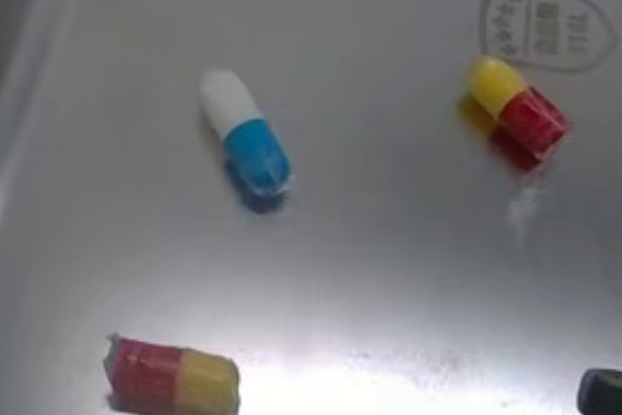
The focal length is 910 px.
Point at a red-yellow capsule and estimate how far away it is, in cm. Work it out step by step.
Pixel: (173, 379)
Opposite edges: (104, 370), (239, 397)
Apparent size = sqrt((239 - 104)^2 + (397 - 370)^2) = 138 px
Actual size: about 1.9 cm
Depth = focal length * actual size / apparent size = 910 * 1.9 / 138 = 12.5 cm
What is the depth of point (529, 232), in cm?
14.0
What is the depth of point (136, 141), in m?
0.15
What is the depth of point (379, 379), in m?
0.13
